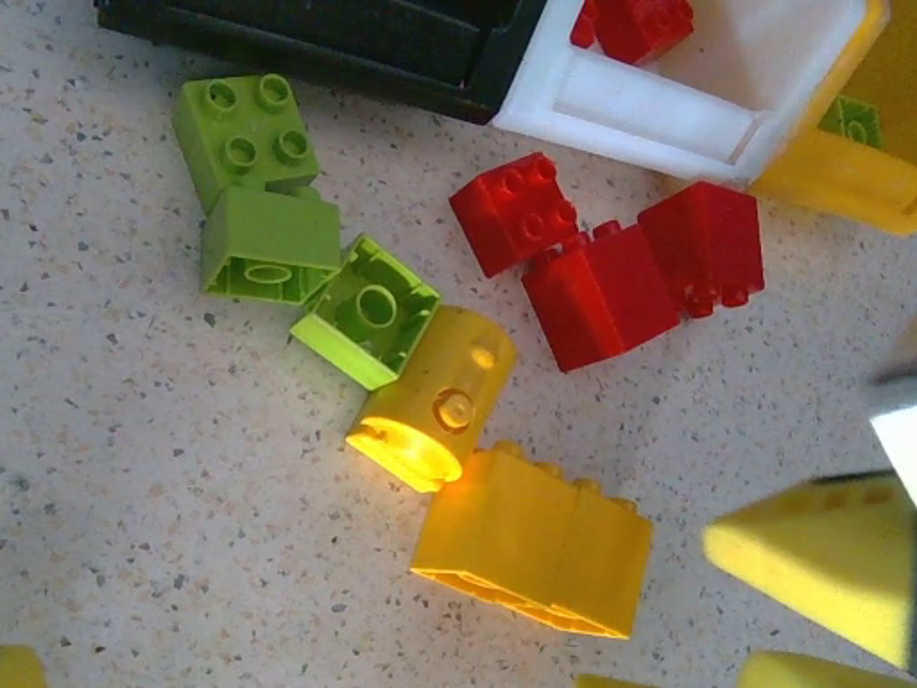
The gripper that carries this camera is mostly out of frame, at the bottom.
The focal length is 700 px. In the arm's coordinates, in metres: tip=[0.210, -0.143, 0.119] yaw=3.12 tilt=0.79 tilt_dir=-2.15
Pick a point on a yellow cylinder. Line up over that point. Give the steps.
Yellow cylinder: at (432, 404)
Where the gripper would land: (200, 619)
Gap right in the image ≈ 0.056 m
Gap up in the image ≈ 0.059 m
Image right, in the arm's axes = (cos(yaw), sin(yaw)) = (cos(3.12), sin(3.12)) = (-1.000, 0.022)
Image up, in the arm's axes = (-sin(yaw), cos(yaw)) = (-0.022, -1.000)
Move = gap right · image right + gap up · image up = 0.056 · (-1.000, 0.022) + 0.059 · (-0.022, -1.000) = (-0.057, -0.058) m
Goal = tip + move = (0.210, -0.143) + (-0.057, -0.058) = (0.153, -0.201) m
Length of the move = √((-0.057)² + (-0.058)²) = 0.081 m
Lined up already (within 0.02 m)? 0.081 ≥ 0.02, so no
